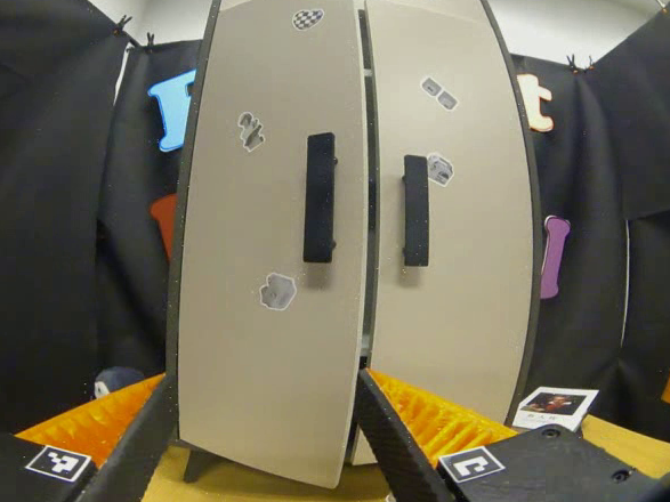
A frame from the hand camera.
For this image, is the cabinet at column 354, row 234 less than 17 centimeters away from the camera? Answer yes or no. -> no
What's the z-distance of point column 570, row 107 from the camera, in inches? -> roughly 40.0 inches
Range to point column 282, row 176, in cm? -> roughly 40.8 centimeters
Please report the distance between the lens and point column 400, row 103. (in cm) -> roughly 40.8 centimeters
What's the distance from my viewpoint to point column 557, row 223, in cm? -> roughly 101.7 centimeters
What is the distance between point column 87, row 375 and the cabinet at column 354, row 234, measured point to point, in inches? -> roughly 45.4 inches
